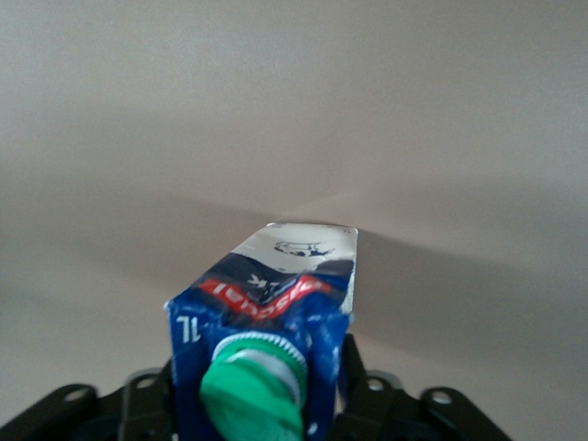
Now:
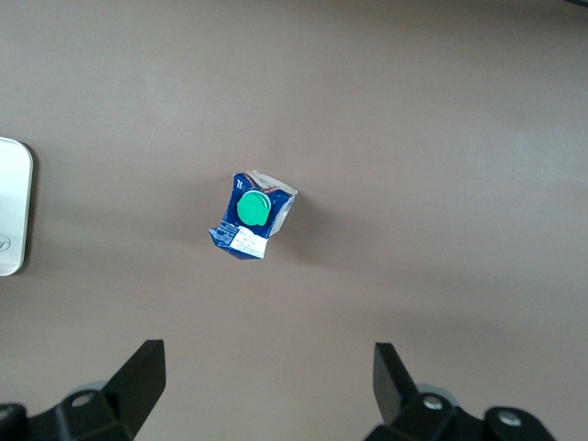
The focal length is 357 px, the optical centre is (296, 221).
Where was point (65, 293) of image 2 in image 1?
[20, 354]
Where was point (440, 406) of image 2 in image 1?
on the gripper
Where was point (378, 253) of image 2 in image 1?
[510, 362]
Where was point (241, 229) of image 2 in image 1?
out of view
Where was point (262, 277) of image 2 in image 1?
hidden
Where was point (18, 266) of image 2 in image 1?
out of view
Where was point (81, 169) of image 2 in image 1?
[12, 183]
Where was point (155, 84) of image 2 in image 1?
[105, 34]
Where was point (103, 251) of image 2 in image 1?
[60, 305]
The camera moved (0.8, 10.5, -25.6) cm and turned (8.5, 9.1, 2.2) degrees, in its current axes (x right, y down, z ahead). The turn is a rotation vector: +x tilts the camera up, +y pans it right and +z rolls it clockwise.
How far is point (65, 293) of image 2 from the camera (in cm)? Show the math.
Match in image 1: (20, 354)
Lens distortion: small
Corrected for the turn = (20, 354) rotated by (-8.5, -9.1, -2.2) degrees = (-106, 462)
Parallax in x = -106 − 65 = -171 px
Pixels from centre = -106 − 296 = -402 px
Depth = (focal length × move right − pixels from centre × move ahead) ÷ parallax = (357 × 0.8 − (-402) × (-25.6)) ÷ (-171) = (285.6 − 10291.2) ÷ (-171) = -10005.6 ÷ (-171) = 58.5 cm
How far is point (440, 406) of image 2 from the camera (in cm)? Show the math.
Match in image 1: it moves with the camera, so can't triangulate
Estimated depth ≈ 10.2 cm
